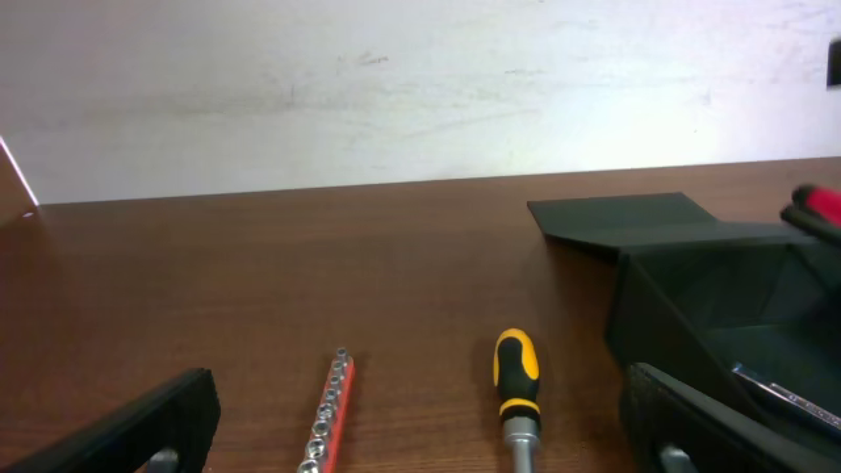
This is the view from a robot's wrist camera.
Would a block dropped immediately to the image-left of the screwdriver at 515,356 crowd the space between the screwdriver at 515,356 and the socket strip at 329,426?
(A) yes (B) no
(A)
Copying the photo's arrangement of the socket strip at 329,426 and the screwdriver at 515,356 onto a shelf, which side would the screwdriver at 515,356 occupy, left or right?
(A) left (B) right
(B)
